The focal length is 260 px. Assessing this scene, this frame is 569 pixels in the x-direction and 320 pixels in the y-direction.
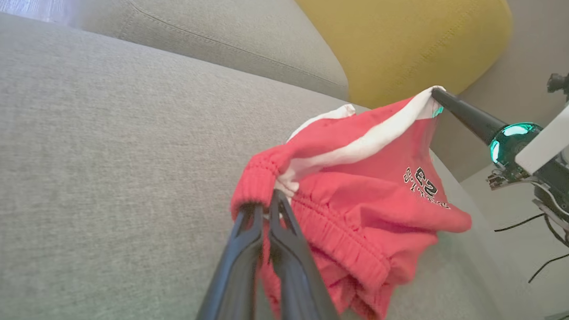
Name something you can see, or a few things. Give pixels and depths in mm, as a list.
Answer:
- yellow back cushion (401, 30): 624 mm

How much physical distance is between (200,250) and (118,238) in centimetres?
4.2

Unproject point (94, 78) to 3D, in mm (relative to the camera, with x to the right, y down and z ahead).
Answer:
(-140, -61, 180)

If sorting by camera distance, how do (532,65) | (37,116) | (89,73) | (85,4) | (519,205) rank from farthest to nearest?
(519,205) > (532,65) > (85,4) > (89,73) > (37,116)

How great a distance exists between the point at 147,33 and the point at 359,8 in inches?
21.55

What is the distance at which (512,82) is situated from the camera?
28.50 inches

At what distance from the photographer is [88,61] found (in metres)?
0.189

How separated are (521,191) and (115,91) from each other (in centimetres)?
117.3

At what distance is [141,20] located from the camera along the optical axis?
357 millimetres

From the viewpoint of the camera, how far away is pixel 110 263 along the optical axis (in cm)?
10.8

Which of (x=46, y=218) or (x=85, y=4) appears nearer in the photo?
(x=46, y=218)

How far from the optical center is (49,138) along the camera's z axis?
0.421ft

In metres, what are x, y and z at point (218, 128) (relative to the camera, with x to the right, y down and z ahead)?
(-0.056, -0.027, 0.218)

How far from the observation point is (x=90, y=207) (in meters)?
0.118

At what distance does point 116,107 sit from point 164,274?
122mm

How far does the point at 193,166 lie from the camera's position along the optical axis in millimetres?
173

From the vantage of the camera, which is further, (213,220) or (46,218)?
(213,220)

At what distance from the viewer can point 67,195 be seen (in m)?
0.115
